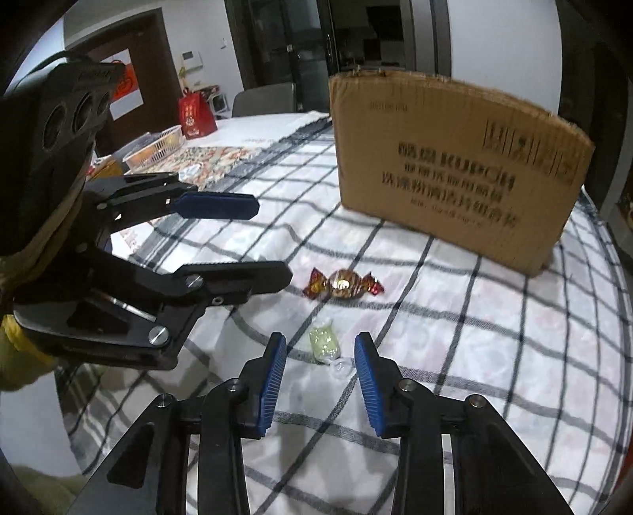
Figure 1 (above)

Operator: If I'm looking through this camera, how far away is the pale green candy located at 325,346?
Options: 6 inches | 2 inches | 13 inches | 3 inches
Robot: 6 inches
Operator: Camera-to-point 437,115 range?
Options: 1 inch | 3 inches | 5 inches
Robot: 5 inches
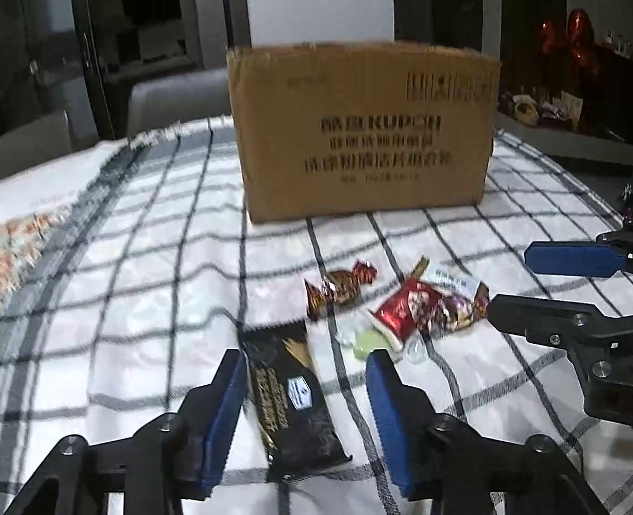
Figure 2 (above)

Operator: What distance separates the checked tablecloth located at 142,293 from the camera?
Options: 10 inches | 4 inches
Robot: 10 inches
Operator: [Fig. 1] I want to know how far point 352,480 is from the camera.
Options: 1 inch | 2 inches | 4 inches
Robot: 4 inches
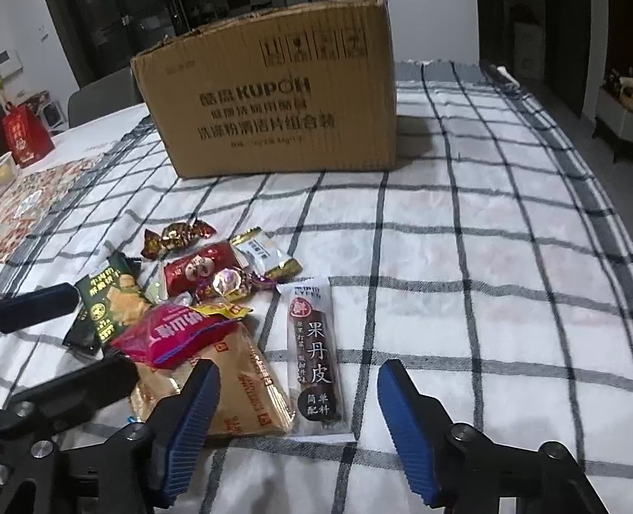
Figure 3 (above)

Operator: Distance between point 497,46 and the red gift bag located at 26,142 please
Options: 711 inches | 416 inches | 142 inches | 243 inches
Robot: 142 inches
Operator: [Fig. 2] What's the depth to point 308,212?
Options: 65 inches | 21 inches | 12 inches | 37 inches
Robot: 12 inches
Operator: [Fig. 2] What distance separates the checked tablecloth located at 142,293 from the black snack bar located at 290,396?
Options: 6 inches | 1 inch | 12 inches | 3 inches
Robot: 6 inches
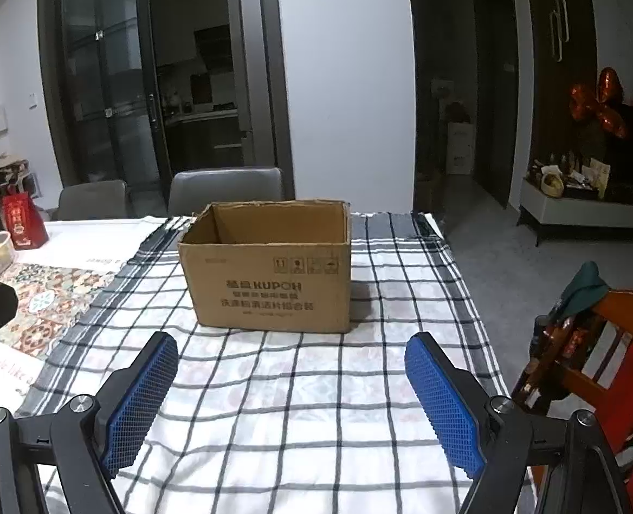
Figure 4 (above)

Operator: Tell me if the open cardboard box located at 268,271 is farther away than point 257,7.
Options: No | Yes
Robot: No
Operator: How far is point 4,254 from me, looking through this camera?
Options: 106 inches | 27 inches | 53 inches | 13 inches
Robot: 27 inches
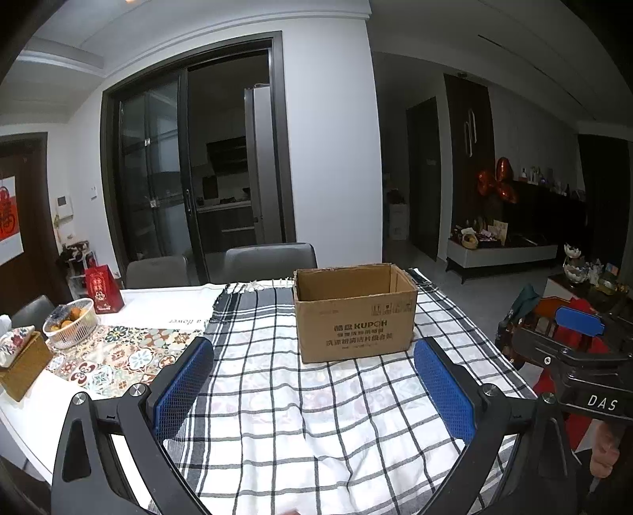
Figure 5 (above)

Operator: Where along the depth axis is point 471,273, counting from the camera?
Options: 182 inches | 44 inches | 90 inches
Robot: 90 inches
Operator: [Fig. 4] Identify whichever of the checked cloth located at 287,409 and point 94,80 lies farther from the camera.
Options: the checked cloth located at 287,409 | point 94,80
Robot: point 94,80
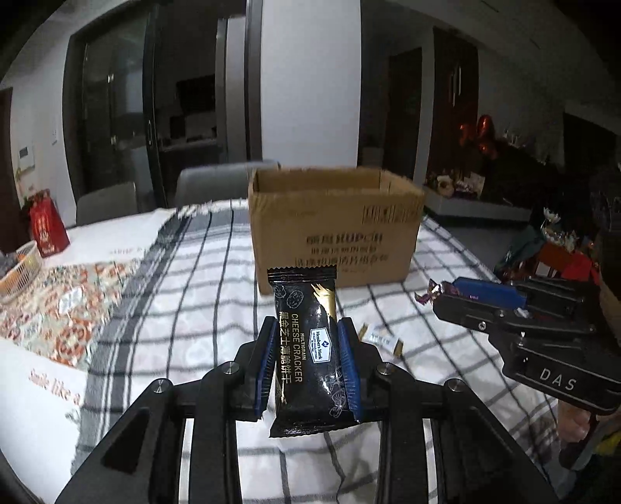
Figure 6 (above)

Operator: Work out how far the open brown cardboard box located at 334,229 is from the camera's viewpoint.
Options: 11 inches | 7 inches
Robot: 11 inches
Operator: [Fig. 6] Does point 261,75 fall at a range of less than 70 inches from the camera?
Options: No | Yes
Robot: Yes
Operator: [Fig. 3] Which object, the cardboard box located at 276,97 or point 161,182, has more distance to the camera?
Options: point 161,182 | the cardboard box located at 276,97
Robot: point 161,182
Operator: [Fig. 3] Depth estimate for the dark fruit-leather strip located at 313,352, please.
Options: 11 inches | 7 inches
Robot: 7 inches
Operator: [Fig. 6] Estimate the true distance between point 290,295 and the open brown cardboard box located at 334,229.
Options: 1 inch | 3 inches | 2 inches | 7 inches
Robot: 7 inches
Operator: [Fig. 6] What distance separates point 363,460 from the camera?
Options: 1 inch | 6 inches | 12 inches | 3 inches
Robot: 6 inches
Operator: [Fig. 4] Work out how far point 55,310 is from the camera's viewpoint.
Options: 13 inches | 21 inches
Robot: 21 inches
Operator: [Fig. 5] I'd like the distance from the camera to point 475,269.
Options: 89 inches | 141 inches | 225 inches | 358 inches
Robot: 89 inches
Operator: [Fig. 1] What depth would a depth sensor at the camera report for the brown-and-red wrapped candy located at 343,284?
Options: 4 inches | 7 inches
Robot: 7 inches
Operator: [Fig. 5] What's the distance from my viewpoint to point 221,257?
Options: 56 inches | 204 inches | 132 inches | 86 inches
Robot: 132 inches
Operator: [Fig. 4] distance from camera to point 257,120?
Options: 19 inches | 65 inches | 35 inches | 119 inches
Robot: 65 inches
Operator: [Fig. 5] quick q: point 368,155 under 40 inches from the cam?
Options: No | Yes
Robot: No
